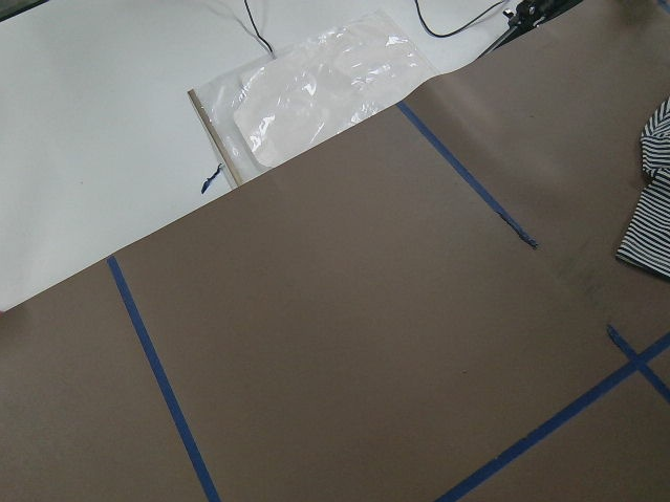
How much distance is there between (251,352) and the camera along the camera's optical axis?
499 mm

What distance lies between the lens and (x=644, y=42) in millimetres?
643

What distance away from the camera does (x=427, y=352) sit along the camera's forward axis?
1.586ft

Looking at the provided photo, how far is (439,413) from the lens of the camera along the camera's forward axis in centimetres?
45.6

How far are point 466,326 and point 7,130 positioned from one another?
2.599 feet

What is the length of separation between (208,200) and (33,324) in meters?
0.278

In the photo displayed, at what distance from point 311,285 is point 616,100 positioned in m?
0.443

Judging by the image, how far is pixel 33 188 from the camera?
2.451 feet

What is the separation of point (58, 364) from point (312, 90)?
53.9 cm

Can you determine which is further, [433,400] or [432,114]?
[432,114]

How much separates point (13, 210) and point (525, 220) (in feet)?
2.364

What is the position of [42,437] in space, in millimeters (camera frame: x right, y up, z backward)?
(-288, -184, -477)

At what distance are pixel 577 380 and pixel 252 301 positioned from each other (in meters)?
0.331

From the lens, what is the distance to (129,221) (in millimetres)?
707

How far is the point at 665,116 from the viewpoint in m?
0.583

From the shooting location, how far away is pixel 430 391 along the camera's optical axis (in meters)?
0.466

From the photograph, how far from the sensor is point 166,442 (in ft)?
1.527

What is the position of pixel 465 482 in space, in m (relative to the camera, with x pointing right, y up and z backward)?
(0.115, -0.204, -0.428)

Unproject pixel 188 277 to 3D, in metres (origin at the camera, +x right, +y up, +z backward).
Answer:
(-0.164, -0.029, -0.544)

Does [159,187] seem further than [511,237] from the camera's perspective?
Yes

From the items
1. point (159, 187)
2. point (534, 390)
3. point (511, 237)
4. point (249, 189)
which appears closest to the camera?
point (534, 390)

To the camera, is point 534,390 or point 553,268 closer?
point 534,390

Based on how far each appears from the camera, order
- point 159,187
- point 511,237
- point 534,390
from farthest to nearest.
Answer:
point 159,187
point 511,237
point 534,390
